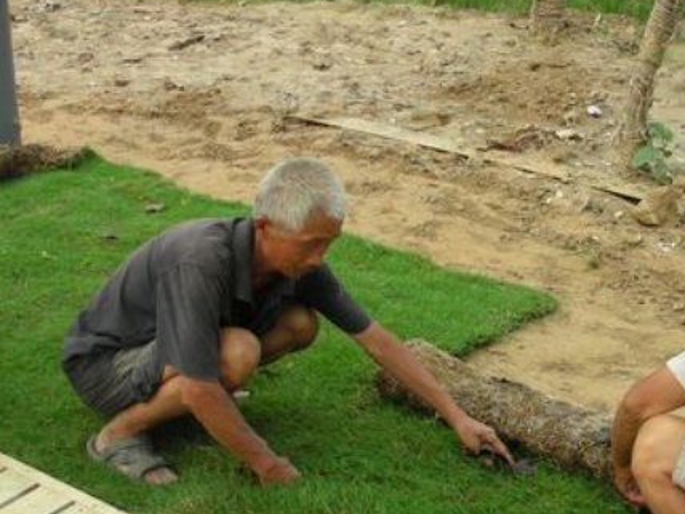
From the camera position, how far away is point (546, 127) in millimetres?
8006

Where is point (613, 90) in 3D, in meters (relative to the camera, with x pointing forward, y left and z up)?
(8.57, -1.84, 1.13)

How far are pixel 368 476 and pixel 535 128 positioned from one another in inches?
169

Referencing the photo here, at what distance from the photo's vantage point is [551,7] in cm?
963

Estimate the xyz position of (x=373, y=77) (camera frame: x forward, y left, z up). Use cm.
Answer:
(912, -23, 128)

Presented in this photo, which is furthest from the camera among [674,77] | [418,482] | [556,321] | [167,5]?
[167,5]

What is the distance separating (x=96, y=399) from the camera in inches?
164

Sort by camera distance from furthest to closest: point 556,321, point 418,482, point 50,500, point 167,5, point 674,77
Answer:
point 167,5 → point 674,77 → point 556,321 → point 418,482 → point 50,500

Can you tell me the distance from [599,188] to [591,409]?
271 centimetres

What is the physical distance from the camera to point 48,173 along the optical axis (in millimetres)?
7221

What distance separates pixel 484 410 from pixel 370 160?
3.45m

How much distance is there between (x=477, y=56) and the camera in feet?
31.1

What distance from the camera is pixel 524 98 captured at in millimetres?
8495

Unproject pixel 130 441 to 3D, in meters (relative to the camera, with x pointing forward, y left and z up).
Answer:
(4.10, 0.69, -0.60)

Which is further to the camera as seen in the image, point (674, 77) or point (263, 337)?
point (674, 77)

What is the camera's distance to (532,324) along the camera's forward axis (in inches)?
214

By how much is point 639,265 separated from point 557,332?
0.99 m

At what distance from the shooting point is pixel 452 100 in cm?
858

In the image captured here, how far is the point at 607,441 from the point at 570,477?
178mm

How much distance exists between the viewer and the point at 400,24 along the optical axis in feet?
33.9

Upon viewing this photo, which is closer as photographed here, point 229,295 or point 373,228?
point 229,295

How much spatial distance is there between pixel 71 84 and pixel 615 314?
5076 millimetres

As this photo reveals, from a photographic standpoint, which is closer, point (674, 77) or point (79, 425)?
point (79, 425)
